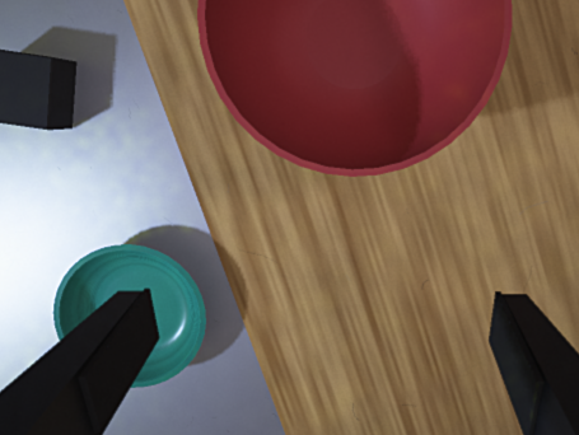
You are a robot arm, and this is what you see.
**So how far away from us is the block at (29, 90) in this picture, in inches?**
The camera sees the block at (29, 90) at a depth of 8.8 in.

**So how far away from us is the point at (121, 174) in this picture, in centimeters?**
From the lens, the point at (121, 174) is about 24.8 cm away.

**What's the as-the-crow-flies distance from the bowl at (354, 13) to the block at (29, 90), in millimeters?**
The bowl at (354, 13) and the block at (29, 90) sit about 159 mm from each other.

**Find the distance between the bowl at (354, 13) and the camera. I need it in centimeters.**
In this image, the depth of the bowl at (354, 13) is roughly 20.7 cm.

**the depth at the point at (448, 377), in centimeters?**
The range from the camera to the point at (448, 377) is 25.0 cm.

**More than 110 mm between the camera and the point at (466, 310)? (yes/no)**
Yes.

